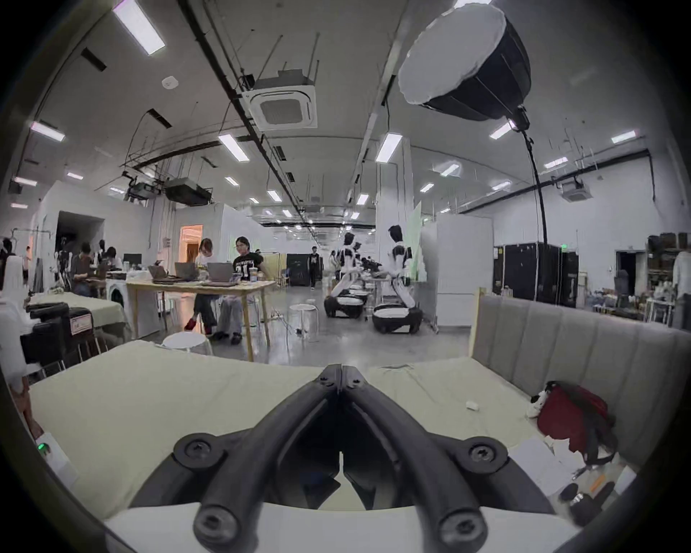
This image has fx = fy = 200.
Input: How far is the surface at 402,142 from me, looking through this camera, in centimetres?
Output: 546.3 centimetres.
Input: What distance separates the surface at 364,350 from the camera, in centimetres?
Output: 221.2 centimetres.
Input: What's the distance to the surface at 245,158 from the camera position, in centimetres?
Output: 387.0 centimetres.
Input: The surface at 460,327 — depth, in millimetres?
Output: 2826 millimetres.
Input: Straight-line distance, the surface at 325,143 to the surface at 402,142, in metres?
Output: 2.518 metres.
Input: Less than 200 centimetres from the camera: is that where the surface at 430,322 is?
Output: No.
